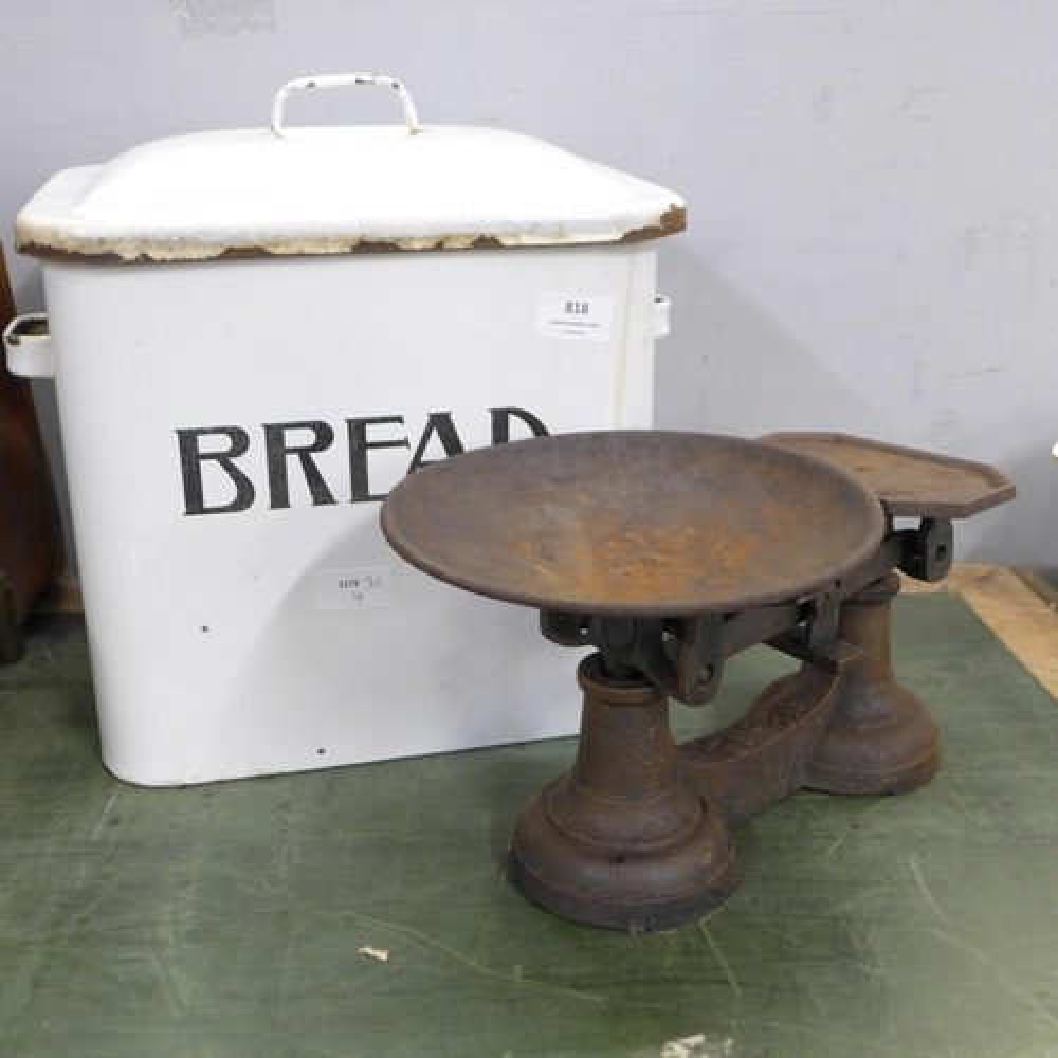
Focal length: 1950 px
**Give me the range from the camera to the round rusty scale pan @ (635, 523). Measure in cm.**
92.7

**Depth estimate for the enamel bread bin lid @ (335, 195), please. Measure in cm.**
93.5

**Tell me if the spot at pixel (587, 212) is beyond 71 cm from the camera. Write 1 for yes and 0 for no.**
1

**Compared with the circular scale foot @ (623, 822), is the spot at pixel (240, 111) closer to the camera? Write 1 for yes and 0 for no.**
0

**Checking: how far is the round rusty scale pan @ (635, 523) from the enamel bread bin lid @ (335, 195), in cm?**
21.3

